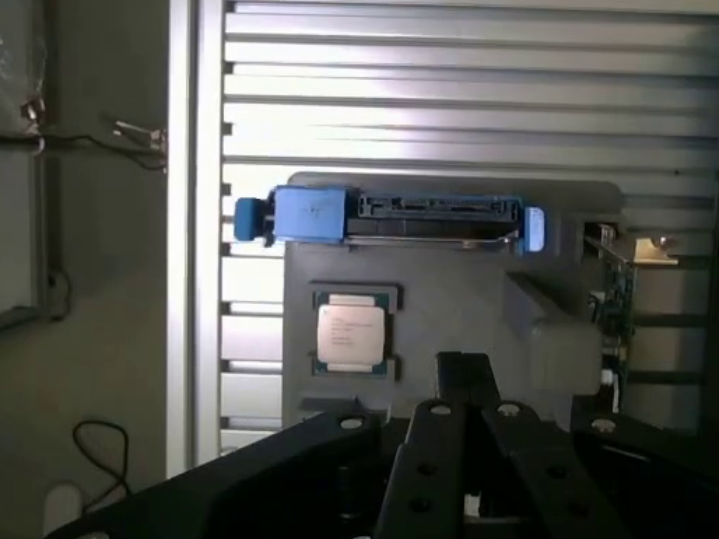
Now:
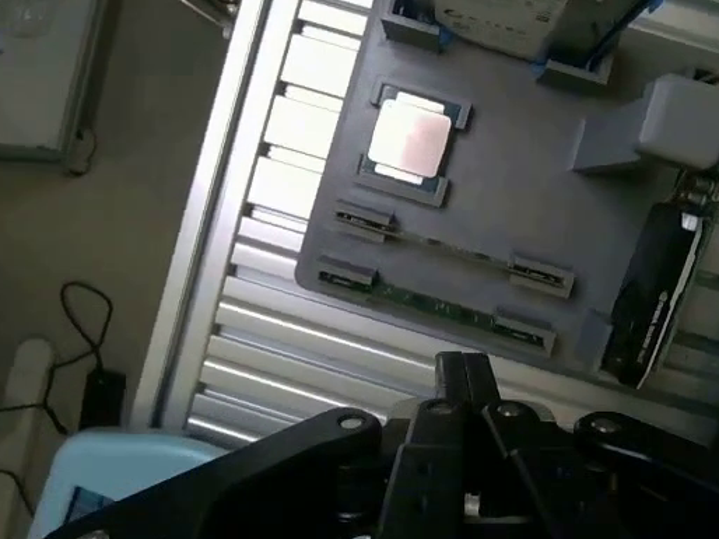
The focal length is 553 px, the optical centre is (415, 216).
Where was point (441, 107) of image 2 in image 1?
[371, 299]
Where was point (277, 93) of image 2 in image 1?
[222, 311]
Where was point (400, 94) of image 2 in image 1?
[332, 297]
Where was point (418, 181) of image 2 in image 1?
[369, 369]
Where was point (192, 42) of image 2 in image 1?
[137, 164]
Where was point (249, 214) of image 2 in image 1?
[227, 423]
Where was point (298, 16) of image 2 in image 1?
[222, 238]
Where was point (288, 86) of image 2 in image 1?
[231, 301]
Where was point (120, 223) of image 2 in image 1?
[114, 353]
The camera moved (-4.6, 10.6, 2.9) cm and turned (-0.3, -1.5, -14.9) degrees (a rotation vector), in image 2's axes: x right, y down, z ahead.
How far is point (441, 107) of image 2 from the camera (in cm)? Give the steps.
Same point in image 1: (371, 299)
Lens distortion: small
Corrected for the turn = (371, 299) rotated by (0.3, 1.5, 14.9) degrees = (366, 284)
Parallax in y = 284 - 107 = 177 px
Pixels from centre = 284 - 216 = 68 px
Depth = (focal length * move down - pixels from centre * move ahead) / parallax = (553 * 10.6 - 68 * 2.9) / 177 = (5861.8 - 197.2) / 177 = 5664.6 / 177 = 32.0 cm
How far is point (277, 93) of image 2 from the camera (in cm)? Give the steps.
Same point in image 1: (222, 311)
Lens distortion: small
Corrected for the turn = (222, 311) rotated by (0.3, 1.5, 14.9) degrees = (221, 257)
Parallax in y = 257 - 93 = 164 px
Pixels from centre = 257 - 216 = 41 px
Depth = (focal length * move down - pixels from centre * move ahead) / parallax = (553 * 10.6 - 41 * 2.9) / 164 = (5861.8 - 118.9) / 164 = 5742.9 / 164 = 35.0 cm
